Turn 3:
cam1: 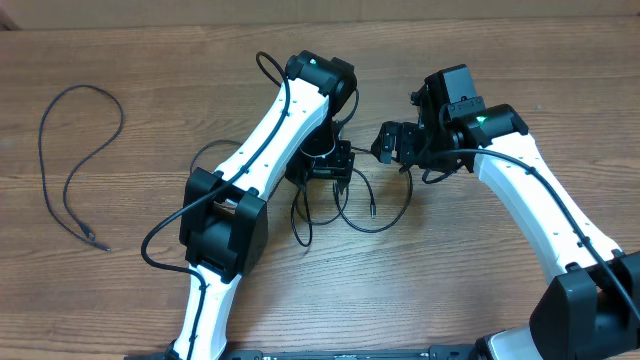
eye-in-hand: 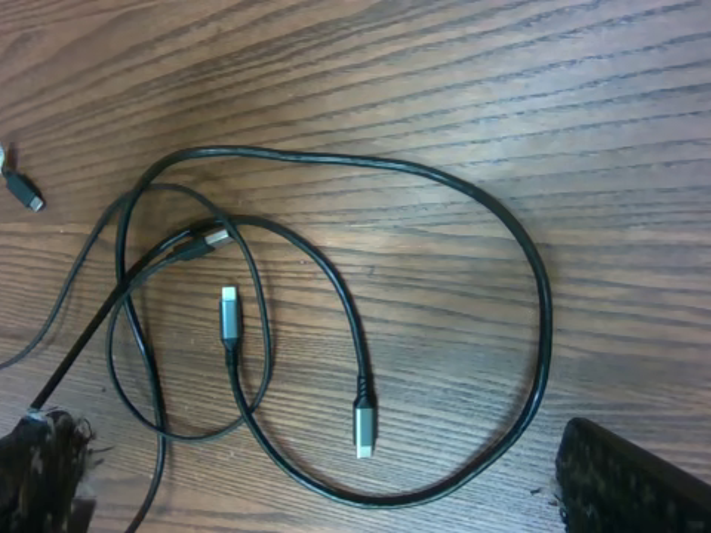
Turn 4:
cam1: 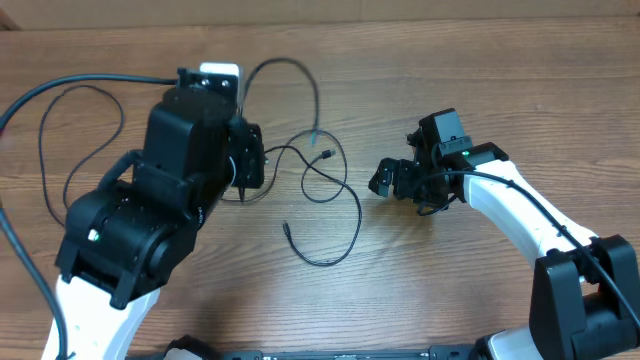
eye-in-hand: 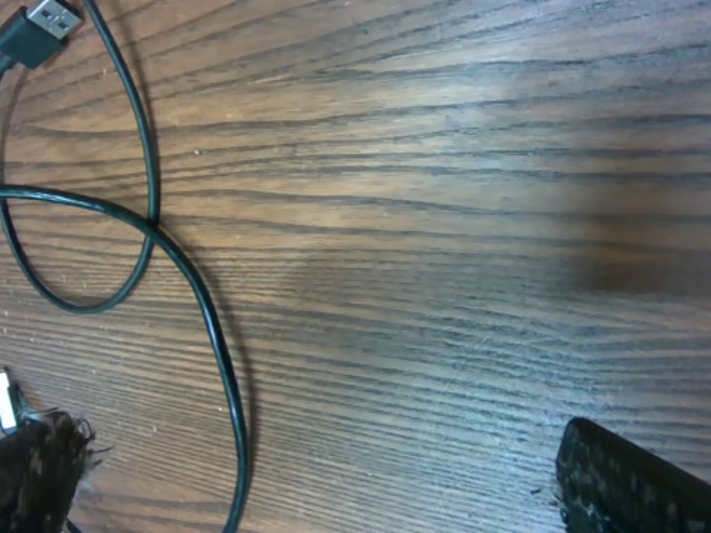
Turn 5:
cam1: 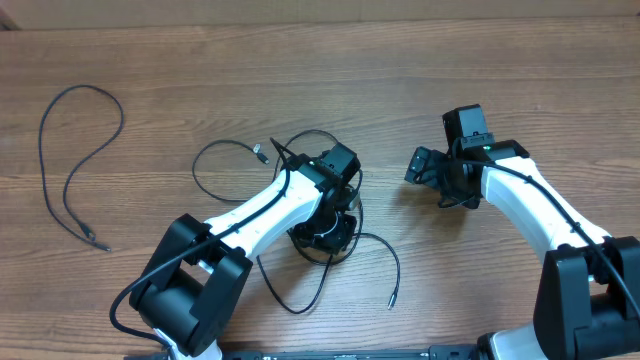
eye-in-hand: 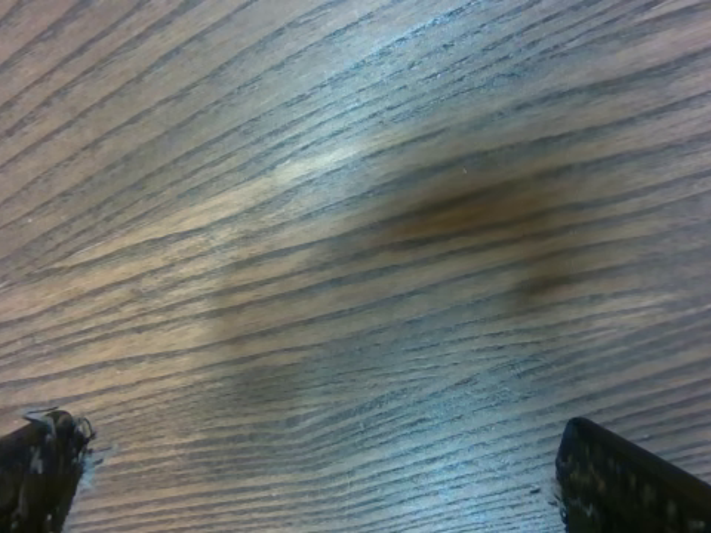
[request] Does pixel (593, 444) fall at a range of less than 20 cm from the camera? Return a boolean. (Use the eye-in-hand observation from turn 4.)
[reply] true
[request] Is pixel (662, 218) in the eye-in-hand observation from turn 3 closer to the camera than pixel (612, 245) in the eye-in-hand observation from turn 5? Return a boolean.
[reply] false
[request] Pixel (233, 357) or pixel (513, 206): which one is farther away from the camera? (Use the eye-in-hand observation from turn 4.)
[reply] pixel (233, 357)
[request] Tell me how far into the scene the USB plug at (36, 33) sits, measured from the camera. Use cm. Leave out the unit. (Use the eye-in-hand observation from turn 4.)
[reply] 16.0
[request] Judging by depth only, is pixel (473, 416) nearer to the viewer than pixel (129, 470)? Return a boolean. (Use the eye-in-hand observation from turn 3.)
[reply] true
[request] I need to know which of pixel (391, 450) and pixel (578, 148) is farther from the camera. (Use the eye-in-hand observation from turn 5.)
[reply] pixel (391, 450)
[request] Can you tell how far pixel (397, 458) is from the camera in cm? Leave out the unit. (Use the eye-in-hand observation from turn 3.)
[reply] 24.3
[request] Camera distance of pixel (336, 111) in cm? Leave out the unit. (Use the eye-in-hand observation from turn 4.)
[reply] 13.8
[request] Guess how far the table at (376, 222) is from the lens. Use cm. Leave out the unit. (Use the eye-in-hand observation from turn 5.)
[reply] 13.4
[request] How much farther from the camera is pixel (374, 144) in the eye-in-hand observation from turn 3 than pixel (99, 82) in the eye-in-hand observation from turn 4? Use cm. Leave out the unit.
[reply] 5.8
